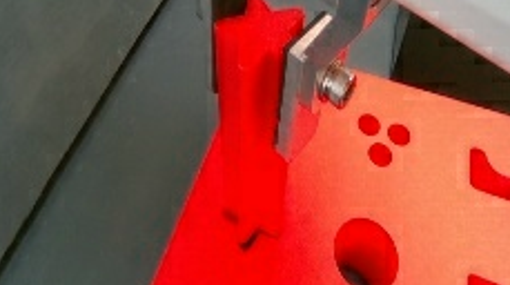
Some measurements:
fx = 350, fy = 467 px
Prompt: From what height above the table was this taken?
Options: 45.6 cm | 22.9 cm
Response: 22.9 cm

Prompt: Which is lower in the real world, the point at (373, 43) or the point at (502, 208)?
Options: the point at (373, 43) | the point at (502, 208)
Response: the point at (373, 43)

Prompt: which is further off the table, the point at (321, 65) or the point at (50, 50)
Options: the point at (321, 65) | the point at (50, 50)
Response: the point at (321, 65)

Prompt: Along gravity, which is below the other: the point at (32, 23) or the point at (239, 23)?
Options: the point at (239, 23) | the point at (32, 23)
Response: the point at (32, 23)

